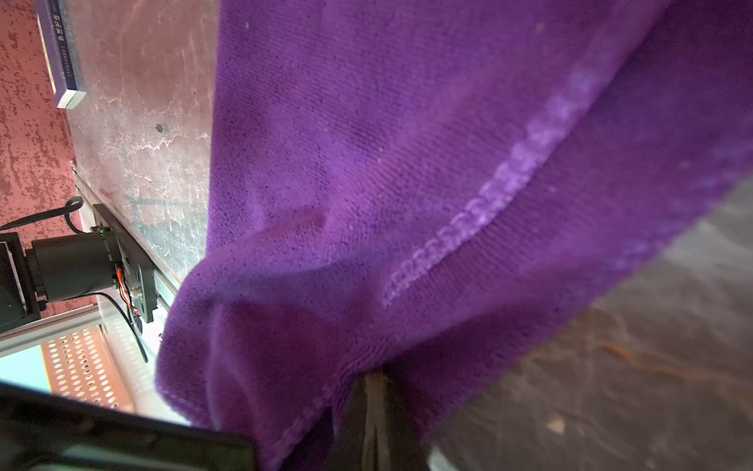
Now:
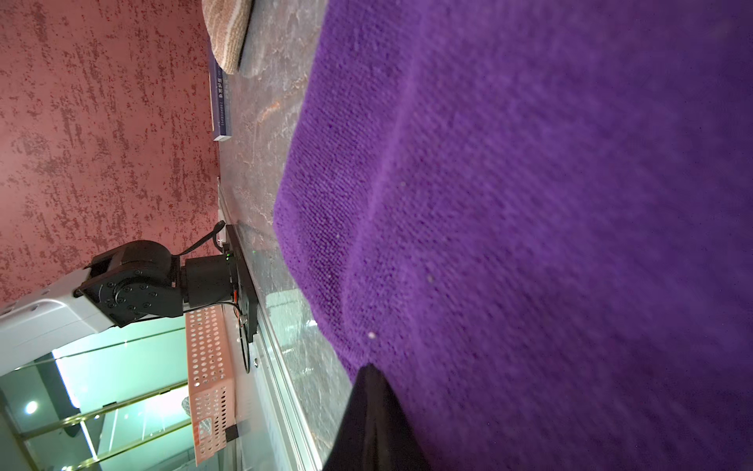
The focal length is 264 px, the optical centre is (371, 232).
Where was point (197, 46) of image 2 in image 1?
out of view
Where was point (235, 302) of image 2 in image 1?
[121, 284]
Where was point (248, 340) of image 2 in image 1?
[146, 318]
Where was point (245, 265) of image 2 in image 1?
[130, 236]
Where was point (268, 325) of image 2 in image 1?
[171, 280]
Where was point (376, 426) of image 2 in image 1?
on the gripper
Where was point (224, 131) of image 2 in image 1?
[73, 85]
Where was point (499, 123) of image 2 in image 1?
out of view
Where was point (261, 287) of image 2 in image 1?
[155, 242]
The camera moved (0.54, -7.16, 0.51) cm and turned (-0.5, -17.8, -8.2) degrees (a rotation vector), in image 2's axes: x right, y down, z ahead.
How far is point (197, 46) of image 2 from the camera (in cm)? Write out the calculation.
Same point in image 1: out of view, so can't triangulate
Estimated depth ≈ 50.5 cm
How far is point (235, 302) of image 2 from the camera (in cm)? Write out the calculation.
Same point in image 1: (121, 284)
Lens distortion: small
Without the rotation = (121, 284) rotated by (0.5, 17.8, 8.2) degrees = (241, 248)
Shift in y = 248 − 302 = -54 px
Pixels from centre = 248 − 232 = 16 px
Depth = (focal length × move down − pixels from centre × move ahead) / shift = (264 × (-7.16) − 16 × 0.51) / (-54) = (-1890.24 − 8.16) / (-54) = -1898.4 / (-54) = 35.2 cm
